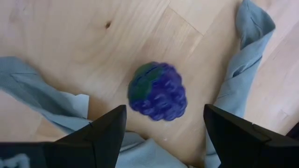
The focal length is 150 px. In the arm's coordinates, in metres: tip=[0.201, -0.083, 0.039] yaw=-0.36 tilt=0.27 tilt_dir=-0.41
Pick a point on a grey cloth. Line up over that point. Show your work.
Grey cloth: at (44, 100)
Where the gripper would land: (163, 109)
Error right in the picture ≈ -0.087 m
Error up in the picture ≈ 0.002 m
Picture right, in the arm's axes = (cos(yaw), sin(yaw)) = (cos(-0.36), sin(-0.36)) = (0.936, -0.352)
Picture up, in the arm's axes = (-sin(yaw), cos(yaw)) = (0.352, 0.936)
Move = error right × picture right + error up × picture up = -0.087 × (0.936, -0.352) + 0.002 × (0.352, 0.936) = (-0.081, 0.032) m
Goal = tip + move = (0.201, -0.083) + (-0.081, 0.032) = (0.120, -0.051) m
Distance to move = √((-0.081)² + 0.032²) = 0.087 m
Lined up before moving (within 0.02 m)? 0.087 ≥ 0.02, so no
